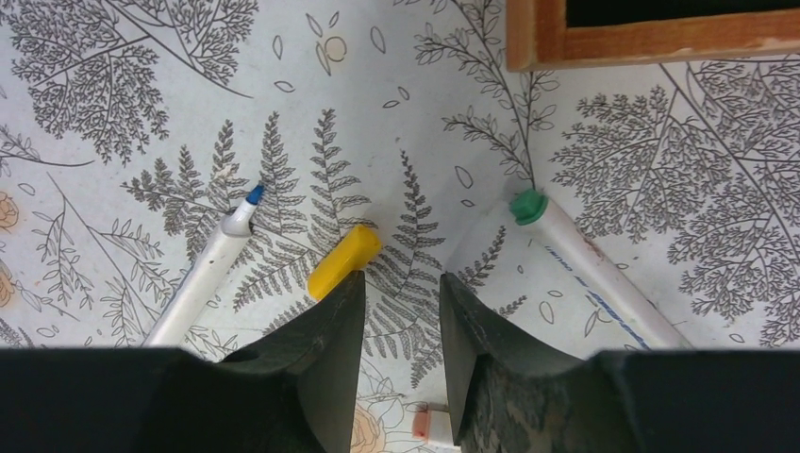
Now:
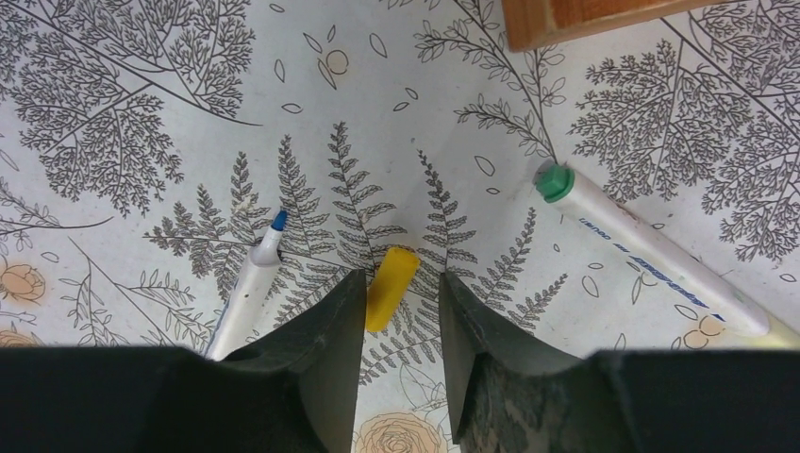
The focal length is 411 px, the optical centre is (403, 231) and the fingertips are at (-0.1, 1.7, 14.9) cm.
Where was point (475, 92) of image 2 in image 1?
[466, 103]
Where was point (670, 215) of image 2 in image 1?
[635, 258]
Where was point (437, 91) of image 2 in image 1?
[428, 95]
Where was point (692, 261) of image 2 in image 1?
[648, 306]
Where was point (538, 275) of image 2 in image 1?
[498, 292]
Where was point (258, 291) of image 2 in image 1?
[224, 259]
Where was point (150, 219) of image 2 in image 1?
[130, 170]
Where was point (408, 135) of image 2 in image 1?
[393, 133]
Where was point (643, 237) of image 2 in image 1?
[604, 275]
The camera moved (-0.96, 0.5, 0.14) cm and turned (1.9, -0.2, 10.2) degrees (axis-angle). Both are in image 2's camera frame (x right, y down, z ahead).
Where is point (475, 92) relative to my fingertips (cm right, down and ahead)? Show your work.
Match in image 1: (466, 103)
Lens distortion: small
With the camera's turn undone = (466, 103) rotated by (-1.9, 0.2, -10.2) degrees = (445, 109)
Shift in x = 445 - 475 = -30 px
Pixels from centre = 445 - 403 = 42 px
Depth = (focal length · move right - pixels from centre · move ahead) / shift = (411 · (-0.96) - 42 · 0.14) / (-30) = (-394.56 - 5.88) / (-30) = -400.44 / (-30) = 13.3 cm
Right of the camera = (x - centre x) · depth / focal length = (475 - 403) · 13.3 / 411 = 2.3 cm
Down from the camera = (y - centre y) · depth / focal length = (92 - 231) · 13.3 / 411 = -4.5 cm
Offset = (right, down, depth) - fingertips = (2.3, -4.5, 13.3) - (-0.1, 1.7, 14.9) = (2.4, -6.2, -1.6) cm
If I closed now, would that point be between the fingertips? no
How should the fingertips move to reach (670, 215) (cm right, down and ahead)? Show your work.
Match in image 1: (635, 258)
Lens distortion: small
With the camera's turn undone = (635, 258) rotated by (-1.9, 0.2, -10.2) degrees = (639, 230)
Shift in x = 639 - 670 = -31 px
Pixels from centre = 639 - 403 = 236 px
Depth = (focal length · move right - pixels from centre · move ahead) / shift = (411 · (-0.96) - 236 · 0.14) / (-31) = (-394.56 - 33.04) / (-31) = -427.6 / (-31) = 13.8 cm
Right of the camera = (x - centre x) · depth / focal length = (670 - 403) · 13.8 / 411 = 9.0 cm
Down from the camera = (y - centre y) · depth / focal length = (215 - 231) · 13.8 / 411 = -0.5 cm
Offset = (right, down, depth) - fingertips = (9.0, -0.5, 13.8) - (-0.1, 1.7, 14.9) = (9.1, -2.2, -1.1) cm
If I closed now, would that point be between the fingertips? no
